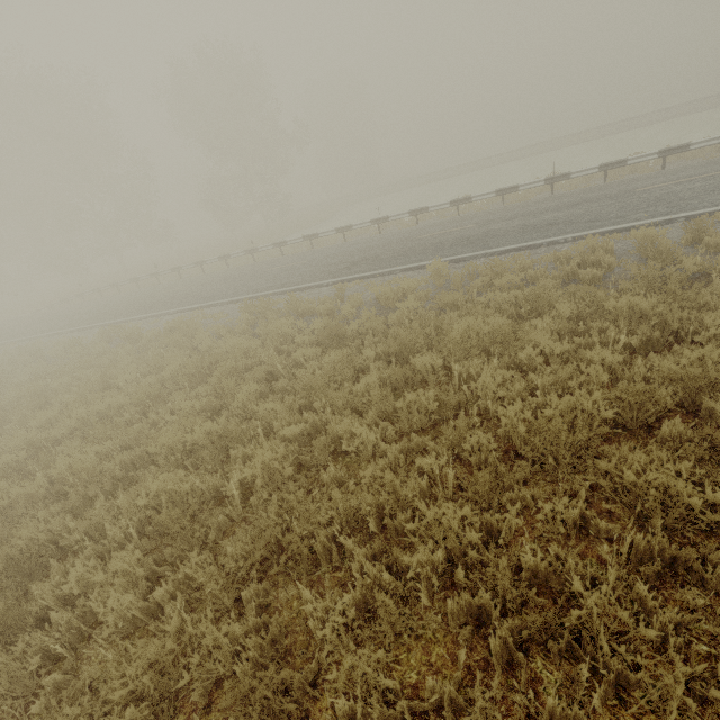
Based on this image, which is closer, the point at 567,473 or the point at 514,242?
the point at 567,473

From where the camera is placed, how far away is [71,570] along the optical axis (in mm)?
3959

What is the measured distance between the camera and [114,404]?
316 inches

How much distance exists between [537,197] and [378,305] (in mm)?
12429

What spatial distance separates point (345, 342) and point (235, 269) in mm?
15174

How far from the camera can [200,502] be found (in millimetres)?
4973

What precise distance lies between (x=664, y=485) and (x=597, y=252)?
6.40 metres

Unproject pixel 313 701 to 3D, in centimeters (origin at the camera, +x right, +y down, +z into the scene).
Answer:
(-36, 263, 278)

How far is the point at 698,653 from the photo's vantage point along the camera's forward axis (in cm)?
246

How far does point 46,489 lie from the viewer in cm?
638

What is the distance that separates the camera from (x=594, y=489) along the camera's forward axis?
12.1ft

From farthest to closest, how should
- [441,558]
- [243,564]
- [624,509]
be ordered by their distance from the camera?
[243,564]
[624,509]
[441,558]

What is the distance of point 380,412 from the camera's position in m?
5.53

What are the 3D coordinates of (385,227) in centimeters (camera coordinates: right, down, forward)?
(147, -770, 2097)

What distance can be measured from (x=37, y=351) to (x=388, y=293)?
13.9m

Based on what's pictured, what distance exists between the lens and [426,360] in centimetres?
577

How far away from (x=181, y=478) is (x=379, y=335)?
4.40 metres

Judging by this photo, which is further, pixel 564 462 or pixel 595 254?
pixel 595 254

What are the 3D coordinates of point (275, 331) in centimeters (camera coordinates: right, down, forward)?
(-209, -71, 885)

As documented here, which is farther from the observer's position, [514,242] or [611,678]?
[514,242]

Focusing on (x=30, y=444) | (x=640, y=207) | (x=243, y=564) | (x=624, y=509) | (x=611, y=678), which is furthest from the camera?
(x=640, y=207)
